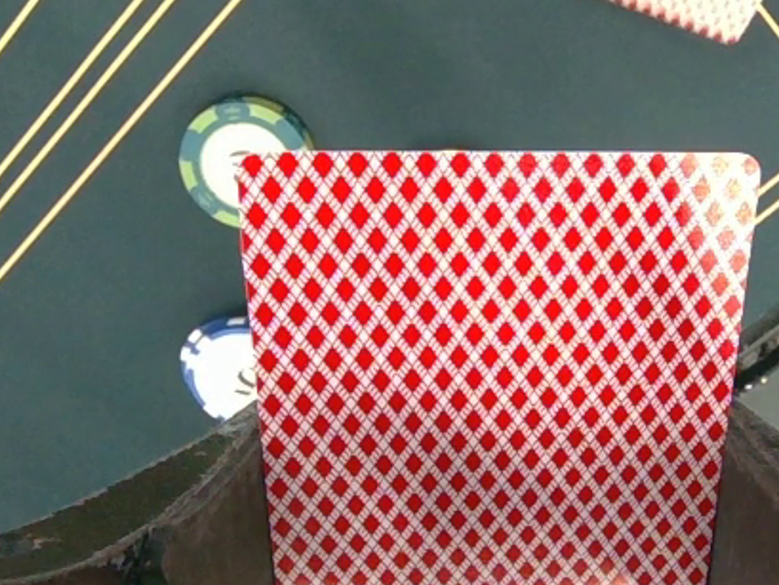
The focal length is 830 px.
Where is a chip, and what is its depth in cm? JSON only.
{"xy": [246, 124], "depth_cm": 24.3}
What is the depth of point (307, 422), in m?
0.10
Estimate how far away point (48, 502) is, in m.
0.31
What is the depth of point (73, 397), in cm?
29.3
